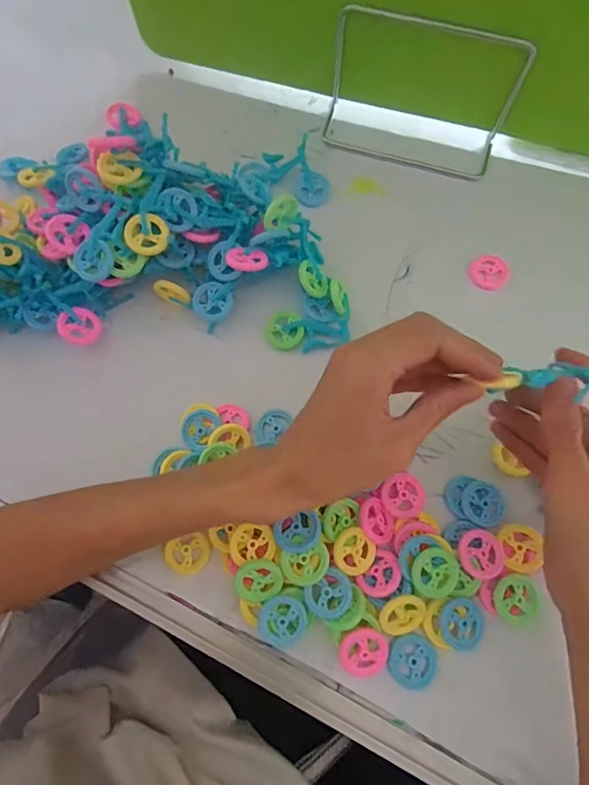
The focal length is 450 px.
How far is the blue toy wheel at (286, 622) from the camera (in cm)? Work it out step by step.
Endpoints: (283, 594), (283, 650)
True span ~ 3.5 cm
Span in the image = 650 - 594 = 56 px
Distance from the camera = focal length * true span / span in the image = 450 * 3.5 / 56 = 28.1 cm
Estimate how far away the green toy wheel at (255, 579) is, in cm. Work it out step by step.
Endpoints: (233, 581), (283, 581)
True span ~ 3.1 cm
Span in the image = 283 - 233 = 50 px
Distance from the camera = focal length * true span / span in the image = 450 * 3.1 / 50 = 27.9 cm
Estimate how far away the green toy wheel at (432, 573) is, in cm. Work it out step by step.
Endpoints: (435, 546), (435, 599)
True span ~ 3.3 cm
Span in the image = 599 - 546 = 53 px
Distance from the camera = focal length * true span / span in the image = 450 * 3.3 / 53 = 28.0 cm
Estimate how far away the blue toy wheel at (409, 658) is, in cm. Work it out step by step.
Endpoints: (412, 633), (412, 690)
True span ~ 3.5 cm
Span in the image = 690 - 633 = 57 px
Distance from the camera = focal length * true span / span in the image = 450 * 3.5 / 57 = 27.6 cm
